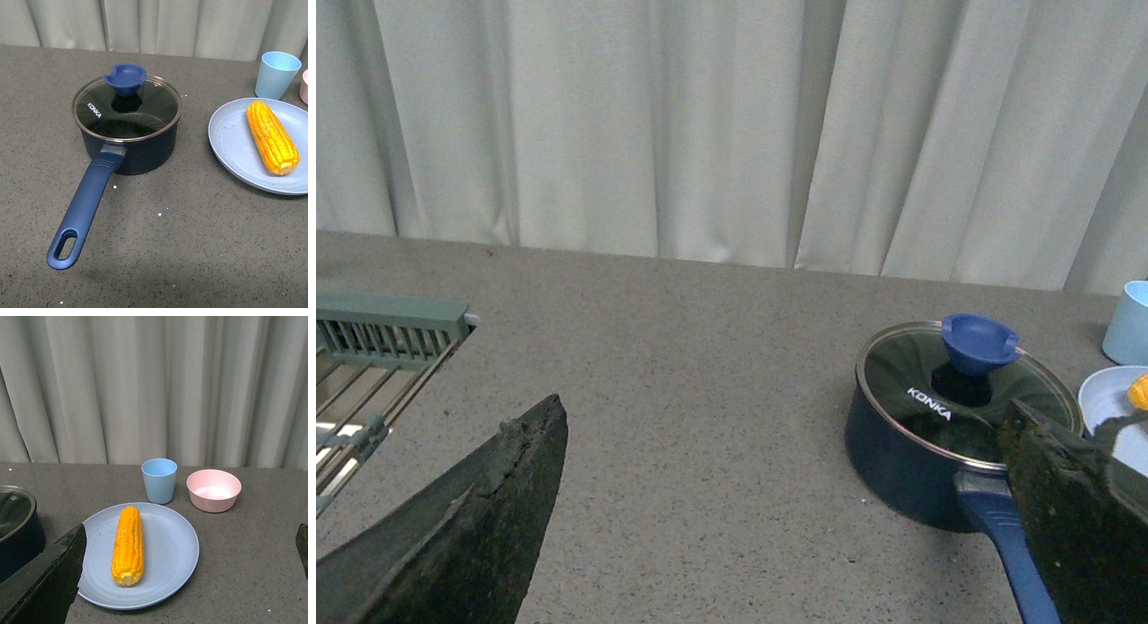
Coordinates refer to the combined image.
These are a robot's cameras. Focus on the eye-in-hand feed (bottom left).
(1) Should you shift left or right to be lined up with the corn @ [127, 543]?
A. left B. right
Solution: A
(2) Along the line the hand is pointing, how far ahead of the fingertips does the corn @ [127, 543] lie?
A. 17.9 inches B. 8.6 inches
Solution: B
